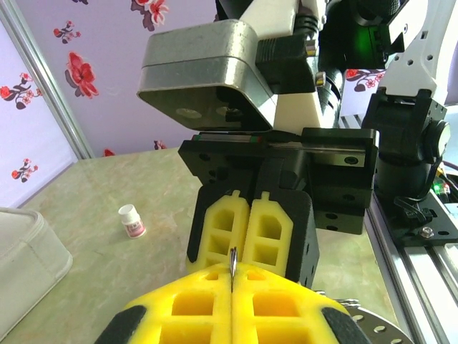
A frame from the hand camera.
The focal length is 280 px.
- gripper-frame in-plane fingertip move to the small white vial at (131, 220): 160 mm to the left; 209 mm down.
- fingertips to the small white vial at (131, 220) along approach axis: 276 mm.
